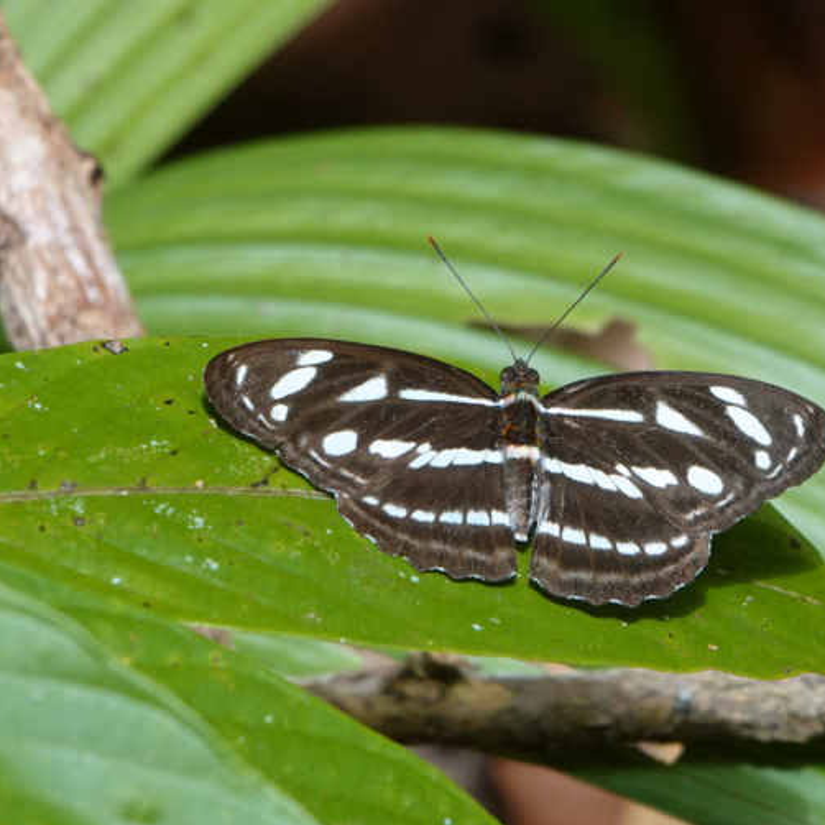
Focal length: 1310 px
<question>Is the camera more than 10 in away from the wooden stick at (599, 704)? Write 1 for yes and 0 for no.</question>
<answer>0</answer>
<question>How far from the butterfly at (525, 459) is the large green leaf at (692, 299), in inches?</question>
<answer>Just about 1.6 in.</answer>
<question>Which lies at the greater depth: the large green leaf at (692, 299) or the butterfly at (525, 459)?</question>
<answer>The large green leaf is farther.</answer>
